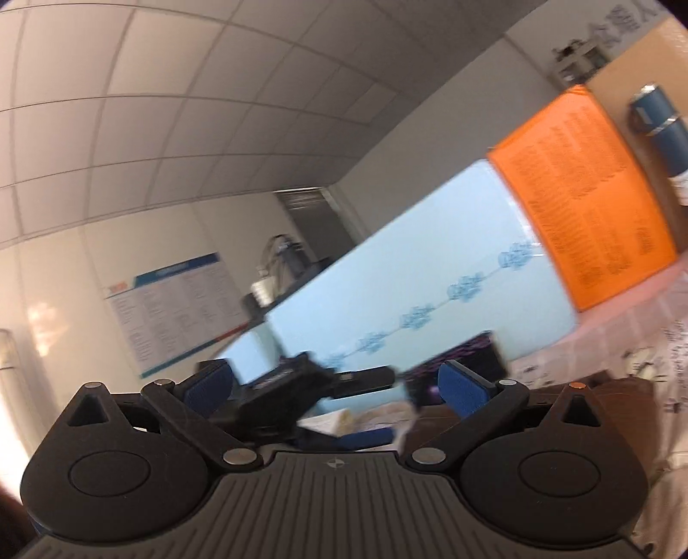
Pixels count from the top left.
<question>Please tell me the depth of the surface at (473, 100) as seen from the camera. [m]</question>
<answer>3.18</answer>
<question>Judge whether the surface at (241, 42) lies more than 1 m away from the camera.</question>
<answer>Yes</answer>
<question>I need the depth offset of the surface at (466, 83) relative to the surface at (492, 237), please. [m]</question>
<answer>2.75</answer>
